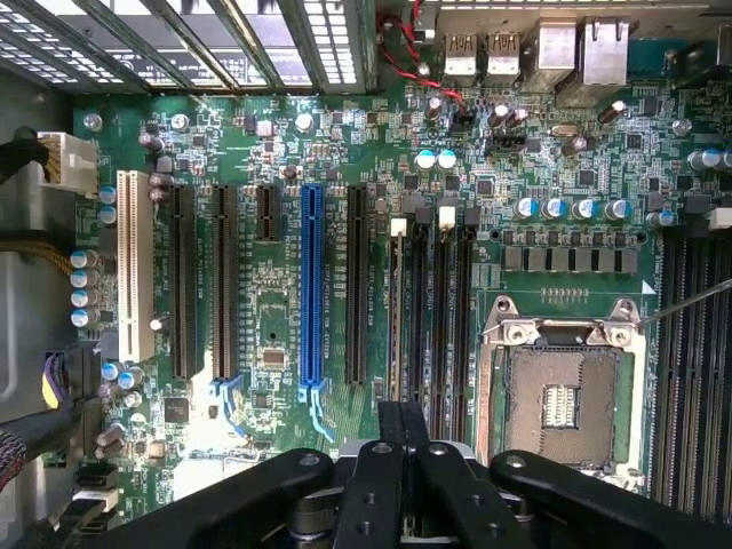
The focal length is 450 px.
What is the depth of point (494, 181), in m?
0.205
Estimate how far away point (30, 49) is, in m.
0.165
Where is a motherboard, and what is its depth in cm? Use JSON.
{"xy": [311, 260], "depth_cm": 20.5}
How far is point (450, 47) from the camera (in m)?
0.187
